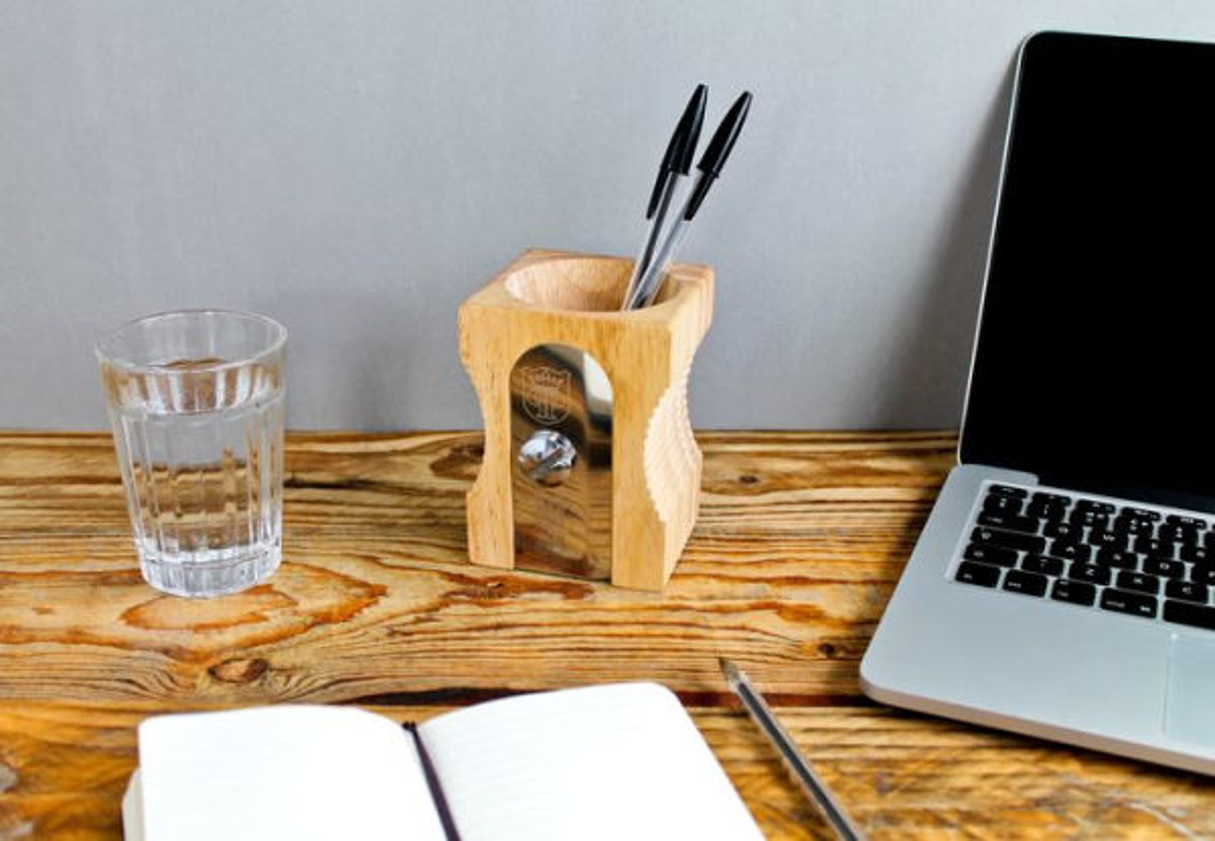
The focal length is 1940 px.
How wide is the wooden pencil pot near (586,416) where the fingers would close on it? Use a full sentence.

The width across the wooden pencil pot near (586,416) works out to 7.2 centimeters.

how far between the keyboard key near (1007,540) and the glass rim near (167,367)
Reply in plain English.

Straight-line distance, the keyboard key near (1007,540) to the glass rim near (167,367): 31.2 centimeters.

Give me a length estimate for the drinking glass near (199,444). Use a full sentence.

Lengthwise, the drinking glass near (199,444) comes in at around 10.2 centimeters.

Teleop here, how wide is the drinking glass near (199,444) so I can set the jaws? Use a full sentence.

The breadth of the drinking glass near (199,444) is about 5.9 centimeters.

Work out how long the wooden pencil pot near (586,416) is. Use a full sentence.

The overall length of the wooden pencil pot near (586,416) works out to 11.5 centimeters.

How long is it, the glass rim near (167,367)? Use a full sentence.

Taking its longest dimension, the glass rim near (167,367) measures about 6.9 centimeters.

